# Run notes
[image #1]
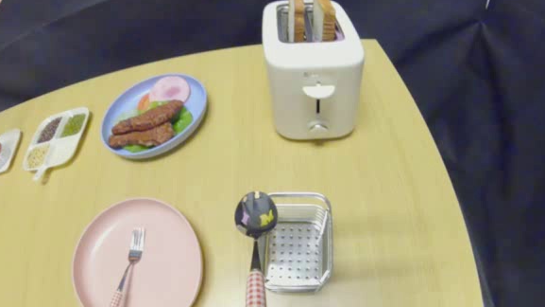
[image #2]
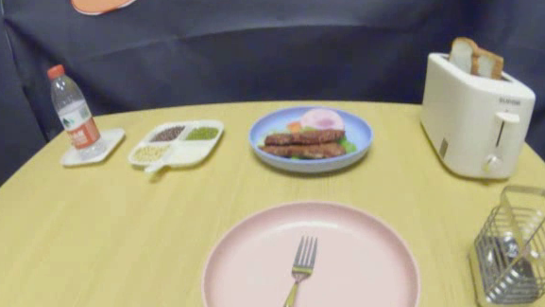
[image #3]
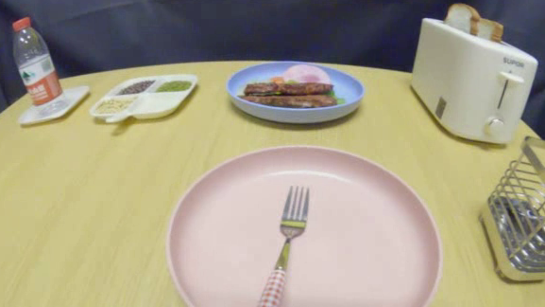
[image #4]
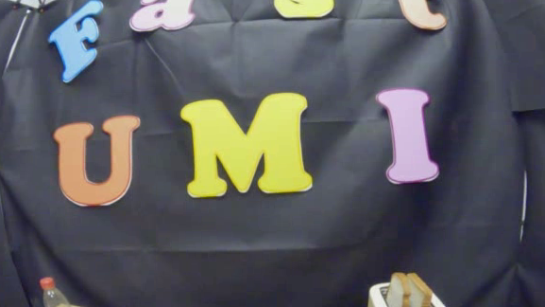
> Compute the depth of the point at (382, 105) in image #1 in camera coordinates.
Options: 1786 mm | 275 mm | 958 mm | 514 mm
514 mm
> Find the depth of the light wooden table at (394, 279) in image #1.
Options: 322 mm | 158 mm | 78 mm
322 mm
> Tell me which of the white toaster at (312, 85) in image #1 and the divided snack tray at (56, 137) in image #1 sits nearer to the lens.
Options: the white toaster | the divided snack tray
the white toaster
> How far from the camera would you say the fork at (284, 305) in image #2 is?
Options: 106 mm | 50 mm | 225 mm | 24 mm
225 mm
